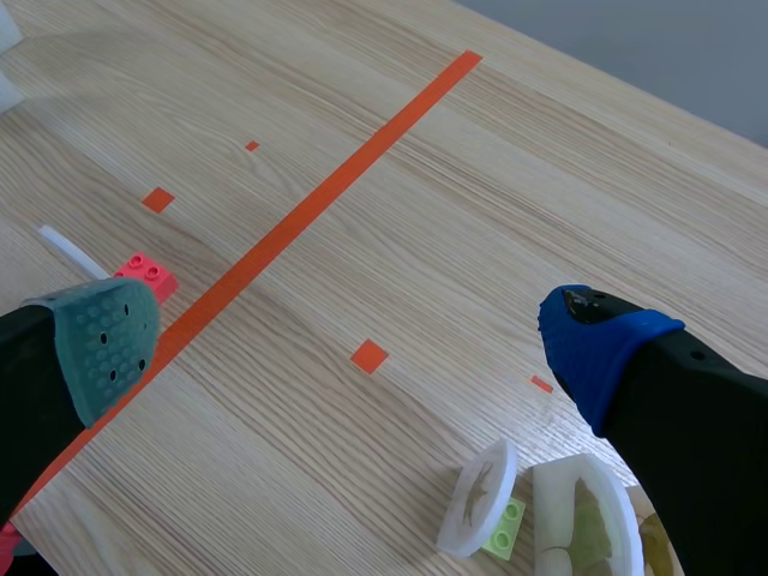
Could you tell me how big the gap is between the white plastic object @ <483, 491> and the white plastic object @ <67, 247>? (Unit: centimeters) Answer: 28.4
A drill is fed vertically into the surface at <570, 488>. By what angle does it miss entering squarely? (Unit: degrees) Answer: 83
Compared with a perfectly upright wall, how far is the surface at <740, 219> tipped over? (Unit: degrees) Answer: 90
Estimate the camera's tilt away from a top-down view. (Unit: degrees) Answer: 27
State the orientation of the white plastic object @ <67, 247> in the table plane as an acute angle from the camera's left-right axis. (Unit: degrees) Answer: 36
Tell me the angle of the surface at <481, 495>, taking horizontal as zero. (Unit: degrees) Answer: 85
